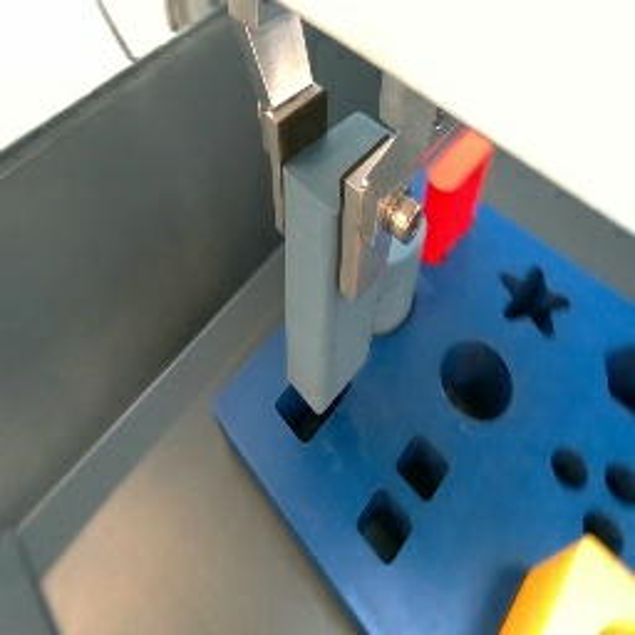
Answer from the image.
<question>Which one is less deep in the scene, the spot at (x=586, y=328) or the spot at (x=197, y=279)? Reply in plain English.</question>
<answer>For the spot at (x=586, y=328) versus the spot at (x=197, y=279), closer to the camera is the spot at (x=586, y=328).</answer>
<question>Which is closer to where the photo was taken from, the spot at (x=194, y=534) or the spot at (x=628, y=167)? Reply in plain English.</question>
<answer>Looking at the spot at (x=194, y=534) and the spot at (x=628, y=167), the camera sits closer to the spot at (x=628, y=167).</answer>
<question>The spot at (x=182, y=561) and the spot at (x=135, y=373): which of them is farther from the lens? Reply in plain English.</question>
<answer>Ranking the spot at (x=182, y=561) and the spot at (x=135, y=373) by depth, the farther comes out as the spot at (x=135, y=373).</answer>
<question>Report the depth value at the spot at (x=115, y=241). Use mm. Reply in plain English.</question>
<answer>From the lens, the spot at (x=115, y=241) is about 256 millimetres away.</answer>
